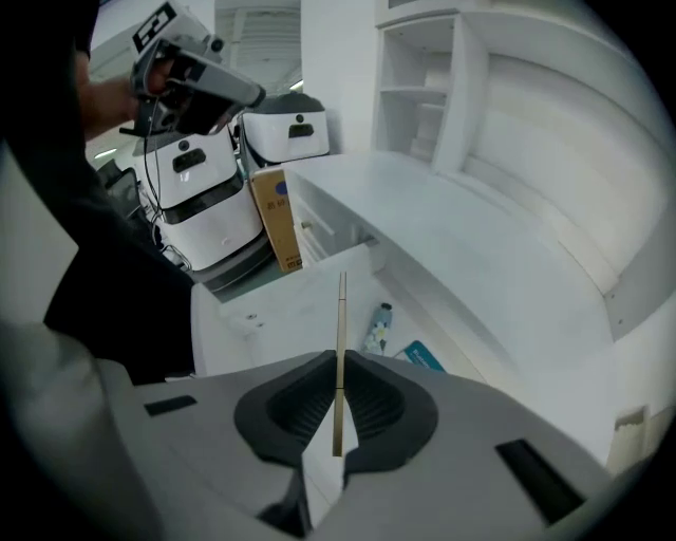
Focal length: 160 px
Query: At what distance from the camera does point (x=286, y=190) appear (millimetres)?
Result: 736 millimetres, roughly.
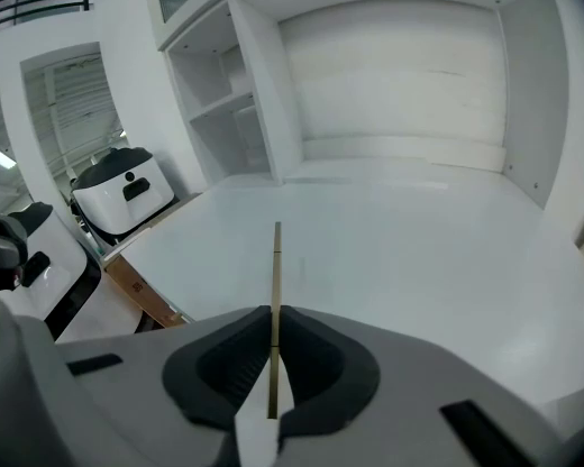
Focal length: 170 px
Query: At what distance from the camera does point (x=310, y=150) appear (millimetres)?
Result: 561 millimetres, roughly.
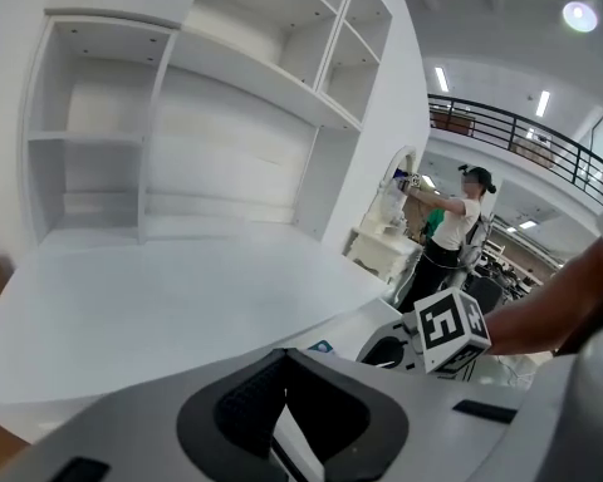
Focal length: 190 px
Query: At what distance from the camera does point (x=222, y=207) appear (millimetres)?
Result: 720 millimetres, roughly.
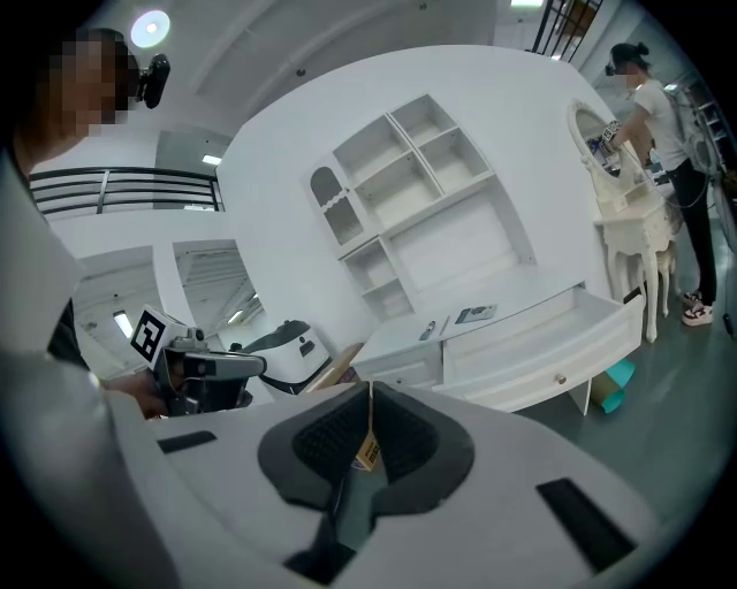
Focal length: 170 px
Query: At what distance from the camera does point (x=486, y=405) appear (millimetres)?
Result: 340 millimetres, roughly.
